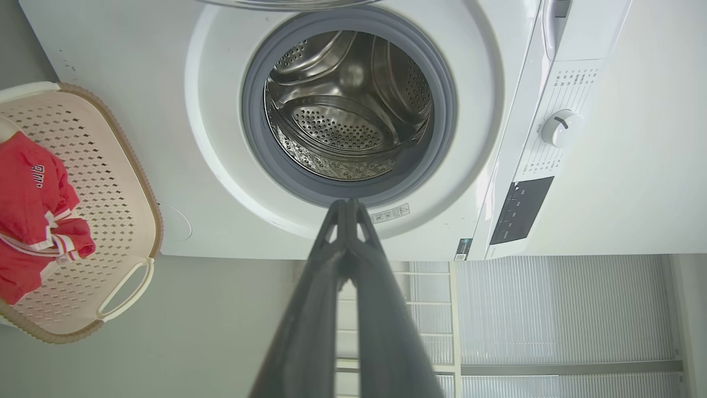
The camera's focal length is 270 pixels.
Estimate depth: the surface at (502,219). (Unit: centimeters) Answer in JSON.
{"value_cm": 53.1}
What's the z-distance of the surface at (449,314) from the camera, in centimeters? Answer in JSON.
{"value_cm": 213.4}
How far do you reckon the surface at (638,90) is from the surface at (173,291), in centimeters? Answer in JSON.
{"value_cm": 107.0}
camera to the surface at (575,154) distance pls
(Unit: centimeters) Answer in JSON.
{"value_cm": 46.9}
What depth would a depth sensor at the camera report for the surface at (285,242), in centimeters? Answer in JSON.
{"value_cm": 58.3}
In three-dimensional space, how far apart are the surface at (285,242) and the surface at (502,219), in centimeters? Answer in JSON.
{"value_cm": 44.6}
